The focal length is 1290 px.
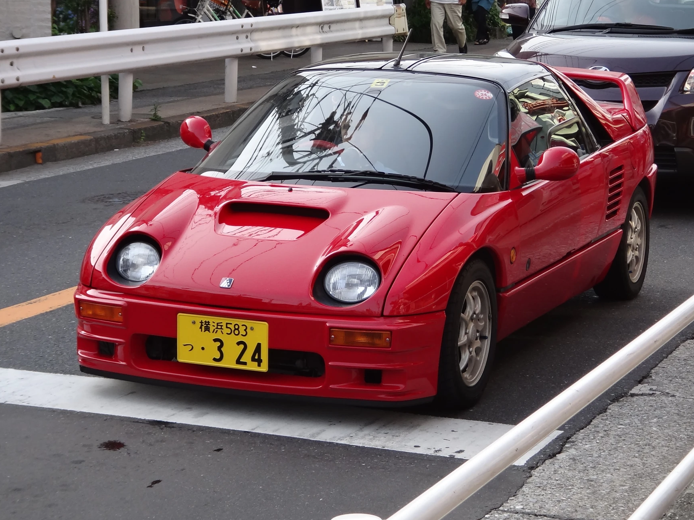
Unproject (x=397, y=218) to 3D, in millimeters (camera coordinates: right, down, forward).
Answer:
(192, -158, 4937)

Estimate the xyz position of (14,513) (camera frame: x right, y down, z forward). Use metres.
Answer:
(-1.02, 0.78, 3.97)

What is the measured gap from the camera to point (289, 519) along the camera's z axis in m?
3.95

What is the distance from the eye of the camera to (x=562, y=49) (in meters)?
9.46

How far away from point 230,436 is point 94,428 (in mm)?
506

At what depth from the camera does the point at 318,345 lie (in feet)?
15.2

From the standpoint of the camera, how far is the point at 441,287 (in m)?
4.74

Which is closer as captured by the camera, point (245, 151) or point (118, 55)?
point (245, 151)

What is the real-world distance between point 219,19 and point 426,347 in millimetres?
16077

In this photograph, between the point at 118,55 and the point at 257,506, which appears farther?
the point at 118,55

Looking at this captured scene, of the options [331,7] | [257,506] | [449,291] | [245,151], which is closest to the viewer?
[257,506]

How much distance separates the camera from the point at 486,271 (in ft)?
16.6

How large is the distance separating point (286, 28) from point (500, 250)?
9.97 m

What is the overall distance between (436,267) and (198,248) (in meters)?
0.93

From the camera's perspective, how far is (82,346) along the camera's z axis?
5.10 m

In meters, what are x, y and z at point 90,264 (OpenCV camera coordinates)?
(-1.01, 0.02, 5.09)

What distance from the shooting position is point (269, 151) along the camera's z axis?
5.67 m

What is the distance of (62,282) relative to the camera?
6992 mm

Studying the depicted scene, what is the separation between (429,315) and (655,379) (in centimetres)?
129

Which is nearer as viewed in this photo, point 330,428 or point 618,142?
point 330,428

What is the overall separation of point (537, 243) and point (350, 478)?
1.69m

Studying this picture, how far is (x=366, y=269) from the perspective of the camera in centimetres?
474

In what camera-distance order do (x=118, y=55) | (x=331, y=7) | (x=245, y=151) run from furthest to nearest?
(x=331, y=7)
(x=118, y=55)
(x=245, y=151)
